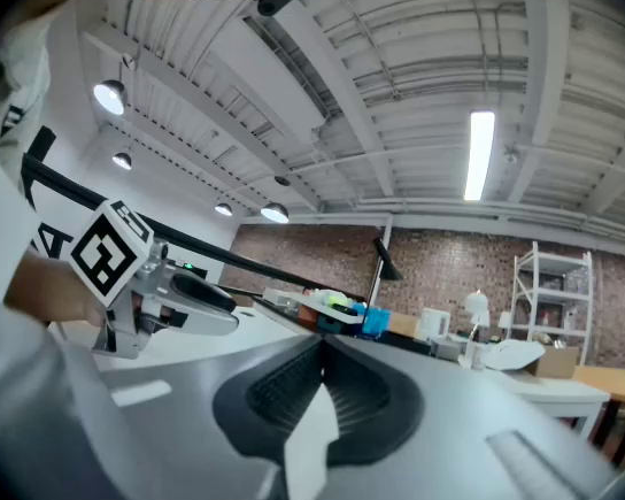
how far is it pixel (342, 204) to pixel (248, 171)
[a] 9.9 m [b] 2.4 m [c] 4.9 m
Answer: b
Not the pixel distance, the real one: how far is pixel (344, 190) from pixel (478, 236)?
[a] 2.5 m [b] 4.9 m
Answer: a
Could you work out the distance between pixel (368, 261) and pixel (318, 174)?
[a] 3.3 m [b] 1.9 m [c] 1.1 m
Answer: b
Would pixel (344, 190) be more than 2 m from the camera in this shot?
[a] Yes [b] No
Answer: a
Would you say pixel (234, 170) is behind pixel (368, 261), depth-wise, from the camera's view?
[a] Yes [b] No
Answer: a
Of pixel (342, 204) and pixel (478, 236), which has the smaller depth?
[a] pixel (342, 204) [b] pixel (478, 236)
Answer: b
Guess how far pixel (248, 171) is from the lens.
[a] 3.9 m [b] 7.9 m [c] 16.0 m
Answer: a
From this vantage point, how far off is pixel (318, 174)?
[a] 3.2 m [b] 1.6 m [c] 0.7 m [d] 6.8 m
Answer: a
